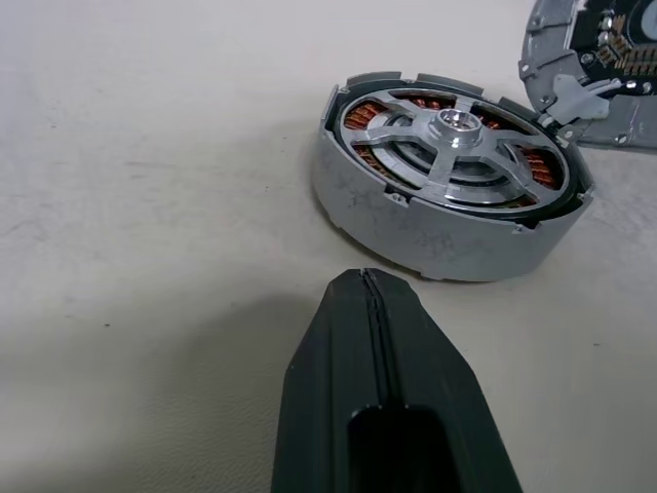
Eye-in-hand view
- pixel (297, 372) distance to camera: 6.6 cm
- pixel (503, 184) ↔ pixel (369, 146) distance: 4.5 cm
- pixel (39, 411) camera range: 8.3 cm
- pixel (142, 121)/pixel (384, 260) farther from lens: Pixel (142, 121)
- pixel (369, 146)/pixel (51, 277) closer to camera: Pixel (51, 277)
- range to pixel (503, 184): 12.9 cm
